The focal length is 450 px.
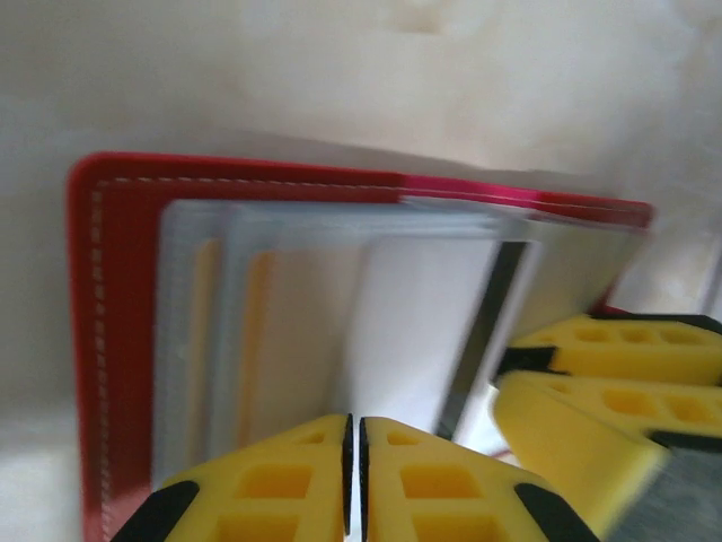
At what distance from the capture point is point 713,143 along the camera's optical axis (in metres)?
0.156

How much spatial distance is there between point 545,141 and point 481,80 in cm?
2.9

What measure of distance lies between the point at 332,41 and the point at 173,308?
5.2cm

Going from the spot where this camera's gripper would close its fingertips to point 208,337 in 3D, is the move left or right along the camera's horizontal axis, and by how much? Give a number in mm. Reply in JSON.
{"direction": "left", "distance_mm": 26}

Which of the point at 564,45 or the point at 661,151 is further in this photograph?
the point at 661,151

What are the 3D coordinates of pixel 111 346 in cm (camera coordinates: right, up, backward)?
(-4.0, -1.2, -7.3)

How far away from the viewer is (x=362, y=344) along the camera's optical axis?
9.2 cm

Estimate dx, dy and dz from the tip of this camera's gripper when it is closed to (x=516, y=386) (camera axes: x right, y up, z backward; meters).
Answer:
(0.042, 0.005, -0.022)

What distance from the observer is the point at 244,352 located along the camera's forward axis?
7.9cm

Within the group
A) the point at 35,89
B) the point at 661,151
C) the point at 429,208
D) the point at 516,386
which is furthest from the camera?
the point at 661,151

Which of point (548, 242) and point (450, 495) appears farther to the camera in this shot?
point (548, 242)

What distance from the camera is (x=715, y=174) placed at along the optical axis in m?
0.168

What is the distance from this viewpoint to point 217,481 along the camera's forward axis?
0.063 metres

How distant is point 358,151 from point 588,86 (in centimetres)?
6.8

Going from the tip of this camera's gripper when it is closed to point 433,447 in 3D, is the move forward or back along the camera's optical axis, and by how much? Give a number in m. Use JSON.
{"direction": "back", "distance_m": 0.019}

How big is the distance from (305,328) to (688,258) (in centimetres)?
18.8

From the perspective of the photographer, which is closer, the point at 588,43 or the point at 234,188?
the point at 234,188

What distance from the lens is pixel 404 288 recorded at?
92 millimetres

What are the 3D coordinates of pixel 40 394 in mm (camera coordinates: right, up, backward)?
(-54, -21, -75)

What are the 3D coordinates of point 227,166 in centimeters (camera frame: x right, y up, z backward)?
(-2.0, 1.8, -7.2)

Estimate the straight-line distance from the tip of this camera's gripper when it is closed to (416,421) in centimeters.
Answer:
2.7

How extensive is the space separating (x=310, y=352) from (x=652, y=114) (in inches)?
4.87

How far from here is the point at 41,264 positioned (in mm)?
67

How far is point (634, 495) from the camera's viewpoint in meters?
0.092

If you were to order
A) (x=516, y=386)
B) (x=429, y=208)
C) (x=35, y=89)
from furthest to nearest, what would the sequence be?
(x=516, y=386) > (x=429, y=208) > (x=35, y=89)

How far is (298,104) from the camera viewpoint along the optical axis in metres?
0.076
